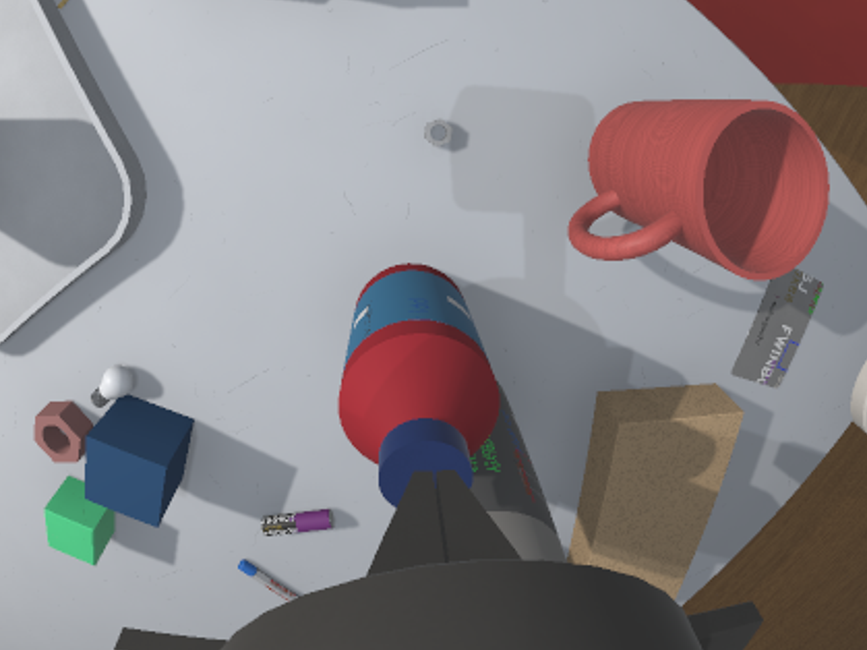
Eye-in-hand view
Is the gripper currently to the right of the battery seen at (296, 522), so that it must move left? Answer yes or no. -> Yes.
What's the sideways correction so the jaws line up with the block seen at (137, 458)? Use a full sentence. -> Laterally, the block seen at (137, 458) lies away from the gripper tips by 15.6 centimeters left.
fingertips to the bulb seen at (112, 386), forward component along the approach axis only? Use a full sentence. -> The forward distance from the fingertips along the gripper's pointing direction to the bulb seen at (112, 386) is 15.1 centimeters.
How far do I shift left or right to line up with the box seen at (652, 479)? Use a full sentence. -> Measured left/right from the fingertips, the box seen at (652, 479) sits 15.4 centimeters right.
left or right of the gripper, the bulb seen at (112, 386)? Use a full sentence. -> To bring the tool in line with the bulb seen at (112, 386), nudge it left.
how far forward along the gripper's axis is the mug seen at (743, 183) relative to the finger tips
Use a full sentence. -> Ignoring sideways offset, the mug seen at (743, 183) is ahead of the fingertips along the tool axis by 11.6 centimeters.
